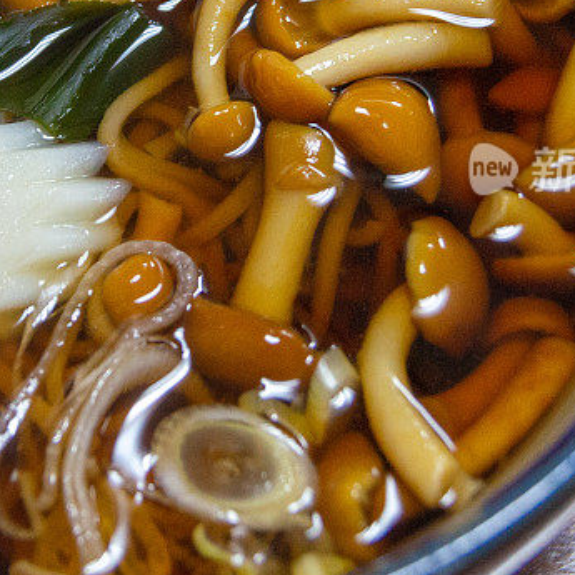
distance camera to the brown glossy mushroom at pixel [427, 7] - 0.21 meters
